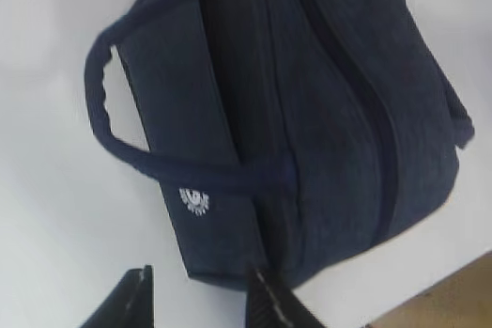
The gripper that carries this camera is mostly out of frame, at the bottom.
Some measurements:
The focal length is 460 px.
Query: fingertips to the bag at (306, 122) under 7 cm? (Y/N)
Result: N.
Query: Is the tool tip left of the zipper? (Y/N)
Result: Y.
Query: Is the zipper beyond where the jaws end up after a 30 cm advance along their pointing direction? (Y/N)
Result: N.
